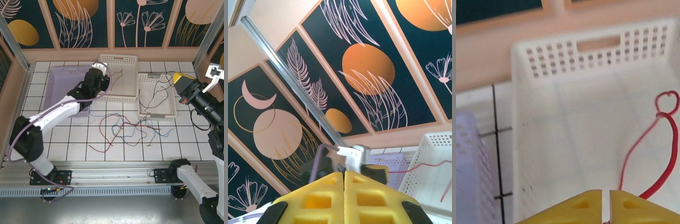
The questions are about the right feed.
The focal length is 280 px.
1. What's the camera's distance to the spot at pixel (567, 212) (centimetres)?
7.7 centimetres.
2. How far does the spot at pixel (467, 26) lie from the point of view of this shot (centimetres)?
40.9 centimetres.
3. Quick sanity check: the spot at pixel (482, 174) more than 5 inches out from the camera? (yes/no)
Yes.
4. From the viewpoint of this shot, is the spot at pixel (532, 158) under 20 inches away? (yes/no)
Yes.
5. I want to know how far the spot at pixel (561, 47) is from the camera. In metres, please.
0.423 metres.
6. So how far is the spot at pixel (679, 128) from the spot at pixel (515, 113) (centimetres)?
21.9 centimetres.
